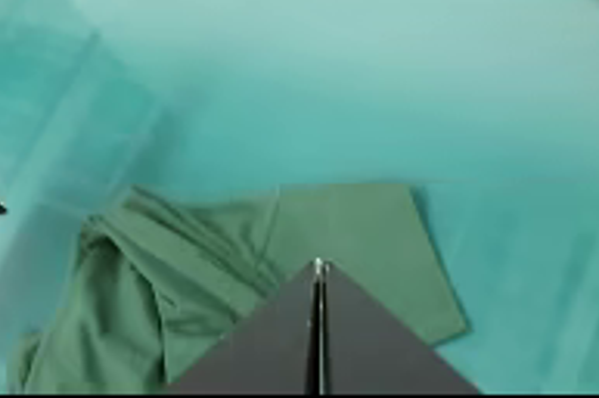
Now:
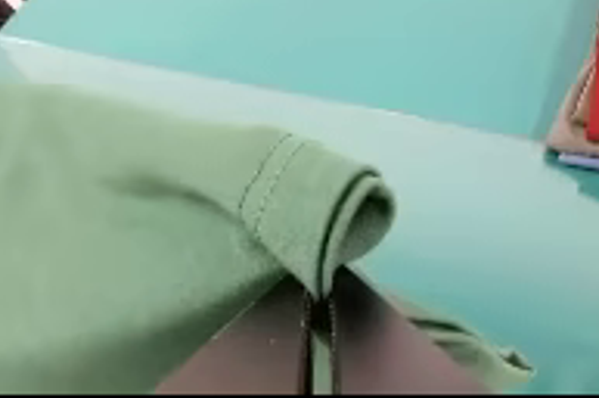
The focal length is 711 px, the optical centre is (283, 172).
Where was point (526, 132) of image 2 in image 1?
out of view
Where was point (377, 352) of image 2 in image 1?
on the gripper
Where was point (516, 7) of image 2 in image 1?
out of view
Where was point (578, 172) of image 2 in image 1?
out of view
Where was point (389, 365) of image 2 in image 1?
on the gripper
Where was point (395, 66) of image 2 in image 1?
out of view
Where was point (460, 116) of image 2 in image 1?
out of view
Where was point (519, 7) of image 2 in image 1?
out of view
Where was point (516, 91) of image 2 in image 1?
out of view
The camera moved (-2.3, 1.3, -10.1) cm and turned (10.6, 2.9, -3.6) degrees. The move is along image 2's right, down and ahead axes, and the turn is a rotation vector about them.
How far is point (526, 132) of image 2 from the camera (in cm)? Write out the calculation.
In image 1: out of view, so can't triangulate
Depth ≈ 72.2 cm
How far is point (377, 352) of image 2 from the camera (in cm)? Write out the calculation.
In image 1: it moves with the camera, so can't triangulate
Depth ≈ 11.7 cm
